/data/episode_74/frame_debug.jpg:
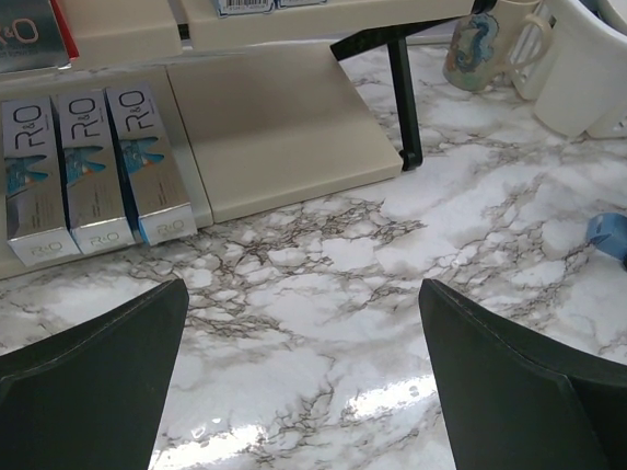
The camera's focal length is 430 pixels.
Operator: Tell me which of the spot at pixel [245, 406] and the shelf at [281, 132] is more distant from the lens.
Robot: shelf at [281, 132]
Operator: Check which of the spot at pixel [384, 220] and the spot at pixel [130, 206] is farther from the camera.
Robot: spot at pixel [384, 220]
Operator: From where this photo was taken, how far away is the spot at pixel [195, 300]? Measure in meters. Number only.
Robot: 0.420
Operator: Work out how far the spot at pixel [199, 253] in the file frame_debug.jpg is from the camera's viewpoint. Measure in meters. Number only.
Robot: 0.448
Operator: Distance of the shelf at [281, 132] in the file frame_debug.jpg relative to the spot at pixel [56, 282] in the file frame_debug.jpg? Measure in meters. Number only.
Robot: 0.290
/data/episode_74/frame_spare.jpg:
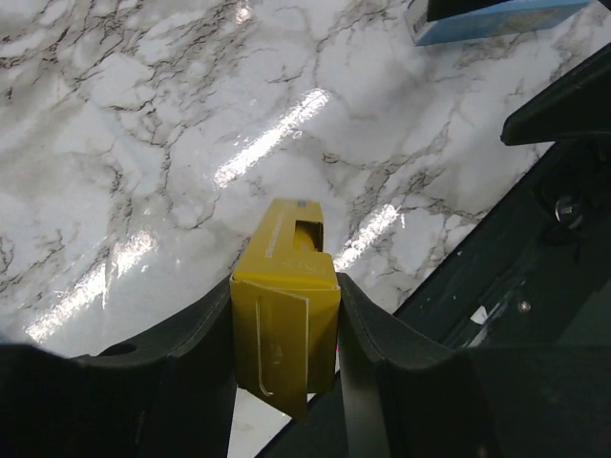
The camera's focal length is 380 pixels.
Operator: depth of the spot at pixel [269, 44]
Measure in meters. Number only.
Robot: 0.285
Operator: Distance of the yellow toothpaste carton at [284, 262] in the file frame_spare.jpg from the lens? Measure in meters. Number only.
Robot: 0.124
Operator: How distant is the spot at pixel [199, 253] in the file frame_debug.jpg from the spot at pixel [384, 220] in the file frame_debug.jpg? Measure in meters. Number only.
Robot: 0.209
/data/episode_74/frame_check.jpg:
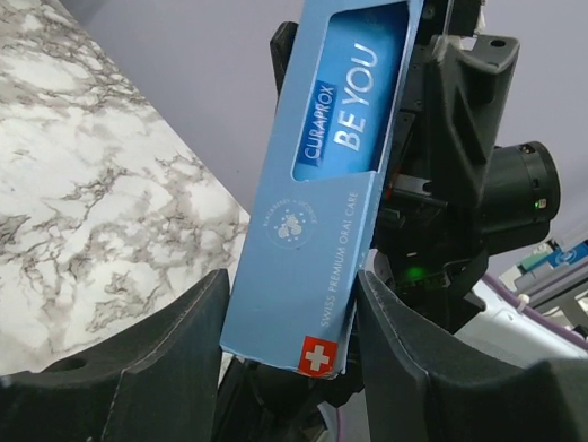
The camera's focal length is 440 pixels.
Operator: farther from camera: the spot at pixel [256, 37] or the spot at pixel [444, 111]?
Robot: spot at pixel [256, 37]
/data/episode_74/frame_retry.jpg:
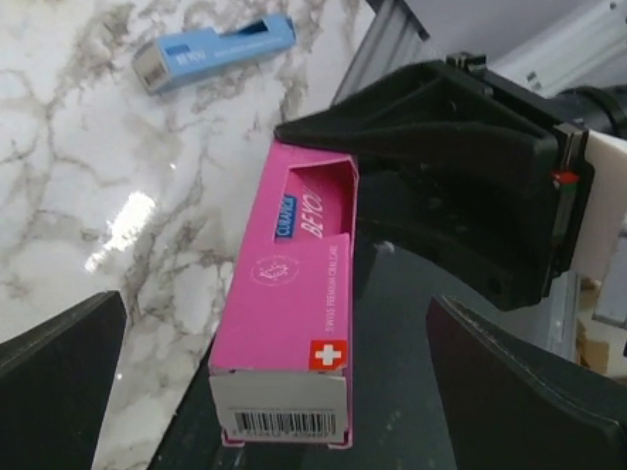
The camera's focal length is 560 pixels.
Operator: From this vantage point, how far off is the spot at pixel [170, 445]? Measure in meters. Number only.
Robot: 0.391
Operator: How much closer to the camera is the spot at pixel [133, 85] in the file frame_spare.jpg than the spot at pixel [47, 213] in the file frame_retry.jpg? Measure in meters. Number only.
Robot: 0.109
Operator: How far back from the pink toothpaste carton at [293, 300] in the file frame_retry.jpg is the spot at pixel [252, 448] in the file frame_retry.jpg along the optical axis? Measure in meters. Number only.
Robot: 0.279
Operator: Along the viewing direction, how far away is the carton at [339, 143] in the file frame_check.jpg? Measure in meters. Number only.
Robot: 0.135
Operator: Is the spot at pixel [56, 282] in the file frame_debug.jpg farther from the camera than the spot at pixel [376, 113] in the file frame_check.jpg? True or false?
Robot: True
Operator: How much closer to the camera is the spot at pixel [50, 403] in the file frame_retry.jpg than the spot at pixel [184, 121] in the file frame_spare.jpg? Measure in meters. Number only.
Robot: 0.159
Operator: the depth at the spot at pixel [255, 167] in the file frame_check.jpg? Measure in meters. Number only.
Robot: 0.662
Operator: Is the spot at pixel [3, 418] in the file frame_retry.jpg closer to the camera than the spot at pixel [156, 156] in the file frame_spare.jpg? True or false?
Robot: True
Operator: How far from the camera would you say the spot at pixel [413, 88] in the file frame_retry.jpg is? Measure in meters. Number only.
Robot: 0.263
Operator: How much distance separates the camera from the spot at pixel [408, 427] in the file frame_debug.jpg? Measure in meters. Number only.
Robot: 0.377
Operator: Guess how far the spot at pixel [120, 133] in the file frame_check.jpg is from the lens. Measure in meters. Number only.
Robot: 0.507
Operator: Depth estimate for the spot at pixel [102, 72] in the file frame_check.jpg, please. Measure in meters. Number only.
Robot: 0.553
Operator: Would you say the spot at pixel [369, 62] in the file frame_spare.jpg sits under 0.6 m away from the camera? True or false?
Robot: True
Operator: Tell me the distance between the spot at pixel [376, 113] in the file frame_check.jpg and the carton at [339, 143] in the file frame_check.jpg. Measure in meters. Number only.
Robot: 0.015
